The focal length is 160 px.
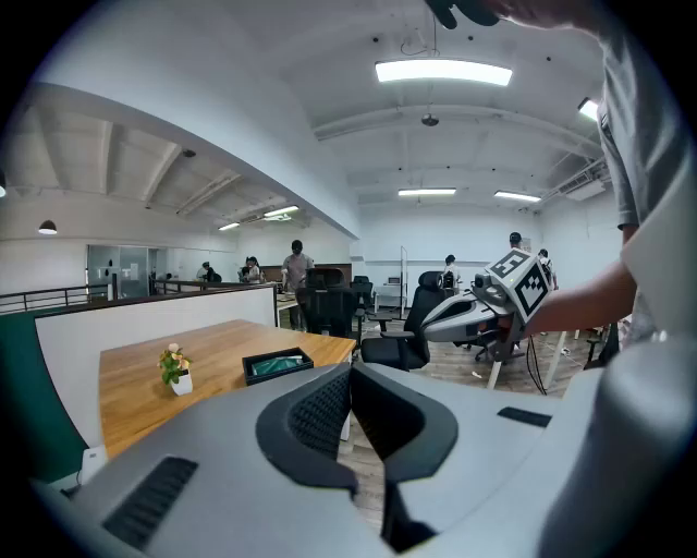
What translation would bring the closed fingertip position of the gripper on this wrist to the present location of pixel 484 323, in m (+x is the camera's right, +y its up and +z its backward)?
(0.169, -0.004, -0.064)

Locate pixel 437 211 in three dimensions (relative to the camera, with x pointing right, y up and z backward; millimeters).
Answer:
(2538, 1926, -4157)

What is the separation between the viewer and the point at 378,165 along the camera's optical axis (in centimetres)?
319.6

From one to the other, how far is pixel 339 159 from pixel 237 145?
99.48 inches

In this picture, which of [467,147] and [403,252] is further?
[403,252]

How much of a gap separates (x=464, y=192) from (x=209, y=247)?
8.49m

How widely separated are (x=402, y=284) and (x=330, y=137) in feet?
11.68

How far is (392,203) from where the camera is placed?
446.9 centimetres

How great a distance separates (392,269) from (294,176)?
350.2 centimetres

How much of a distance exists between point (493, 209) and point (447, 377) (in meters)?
4.88

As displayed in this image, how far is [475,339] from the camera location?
176 millimetres

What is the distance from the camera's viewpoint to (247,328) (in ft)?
3.29

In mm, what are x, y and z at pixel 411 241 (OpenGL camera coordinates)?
(1776, 1075, -4407)

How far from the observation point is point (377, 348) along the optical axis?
136.6 cm

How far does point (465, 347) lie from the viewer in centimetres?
209.7

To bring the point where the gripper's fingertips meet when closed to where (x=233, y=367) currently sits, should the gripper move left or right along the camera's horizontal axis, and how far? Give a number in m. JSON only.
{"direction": "left", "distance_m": 0.464}

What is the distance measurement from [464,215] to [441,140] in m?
2.46

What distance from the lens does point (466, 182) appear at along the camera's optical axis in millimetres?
3290

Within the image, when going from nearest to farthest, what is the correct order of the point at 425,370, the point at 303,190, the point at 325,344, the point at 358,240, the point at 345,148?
the point at 325,344 → the point at 425,370 → the point at 303,190 → the point at 345,148 → the point at 358,240

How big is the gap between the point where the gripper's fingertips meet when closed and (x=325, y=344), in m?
0.78

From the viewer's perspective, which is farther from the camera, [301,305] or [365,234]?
[365,234]

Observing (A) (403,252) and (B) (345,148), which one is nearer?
(B) (345,148)

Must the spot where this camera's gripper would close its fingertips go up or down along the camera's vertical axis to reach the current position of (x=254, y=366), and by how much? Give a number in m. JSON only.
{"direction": "down", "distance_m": 0.225}

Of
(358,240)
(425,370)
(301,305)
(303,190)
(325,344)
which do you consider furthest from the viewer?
(358,240)

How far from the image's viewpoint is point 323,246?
5166 millimetres

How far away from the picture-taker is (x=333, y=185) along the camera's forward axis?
120.12 inches

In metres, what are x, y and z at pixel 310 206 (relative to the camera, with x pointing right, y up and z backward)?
(-0.594, 1.160, -2.448)
